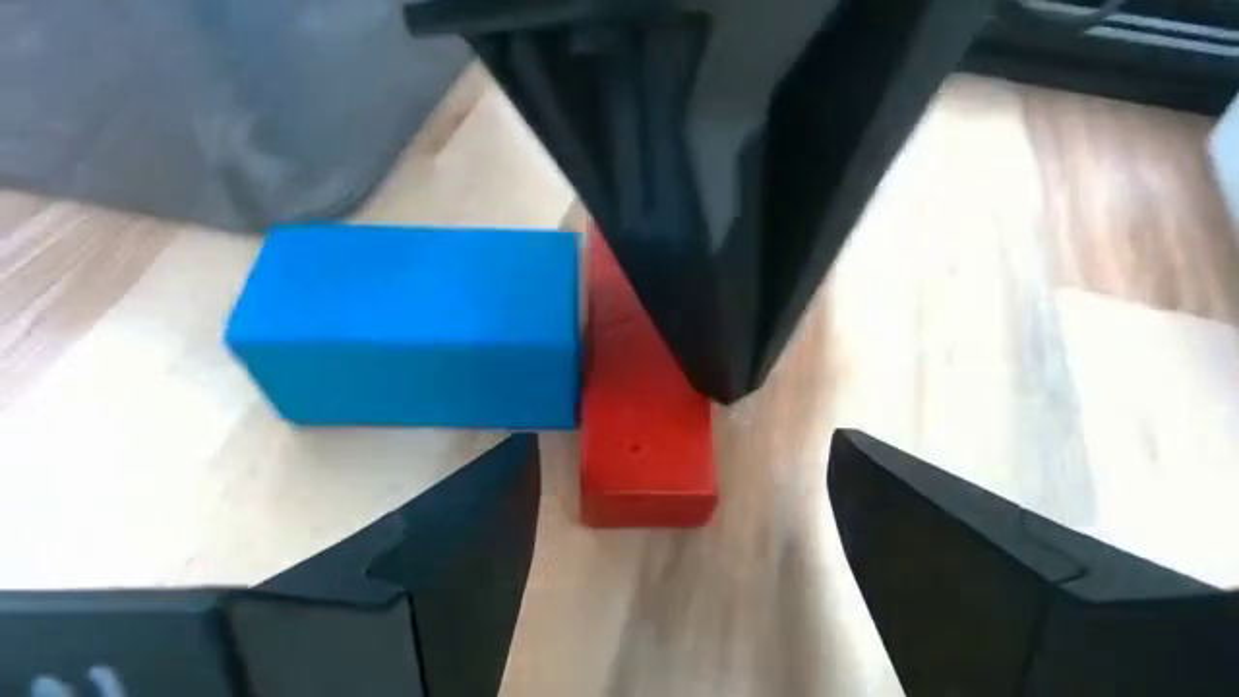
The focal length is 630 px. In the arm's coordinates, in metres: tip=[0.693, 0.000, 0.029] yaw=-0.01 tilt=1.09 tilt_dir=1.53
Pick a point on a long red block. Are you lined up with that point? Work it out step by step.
Long red block: at (647, 454)
Going straight down, the gripper lands at: (686, 468)
Error right in the picture ≈ -0.007 m
Error up in the picture ≈ 0.003 m
Picture right, in the arm's axes = (cos(yaw), sin(yaw)) = (cos(-0.01), sin(-0.01)) = (1.000, -0.010)
Picture up, in the arm's axes = (-sin(yaw), cos(yaw)) = (0.010, 1.000)
Move = error right · picture right + error up · picture up = -0.007 · (1.000, -0.010) + 0.003 · (0.010, 1.000) = (-0.007, 0.003) m
Goal = tip + move = (0.693, 0.000) + (-0.007, 0.003) = (0.686, 0.003) m
Length of the move = √((-0.007)² + 0.003²) = 0.008 m
Lined up (within 0.02 m)? 0.008 < 0.02, so yes
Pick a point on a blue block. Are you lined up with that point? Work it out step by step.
Blue block: at (401, 326)
Going straight down, the gripper lands at: (686, 468)
Error right in the picture ≈ -0.051 m
Error up in the picture ≈ 0.016 m
Picture right, in the arm's axes = (cos(yaw), sin(yaw)) = (cos(-0.01), sin(-0.01)) = (1.000, -0.010)
Picture up, in the arm's axes = (-sin(yaw), cos(yaw)) = (0.010, 1.000)
Move = error right · picture right + error up · picture up = -0.051 · (1.000, -0.010) + 0.016 · (0.010, 1.000) = (-0.051, 0.017) m
Goal = tip + move = (0.693, 0.000) + (-0.051, 0.017) = (0.642, 0.017) m
Length of the move = √((-0.051)² + 0.017²) = 0.054 m
Lined up (within 0.02 m)? 0.054 ≥ 0.02, so no
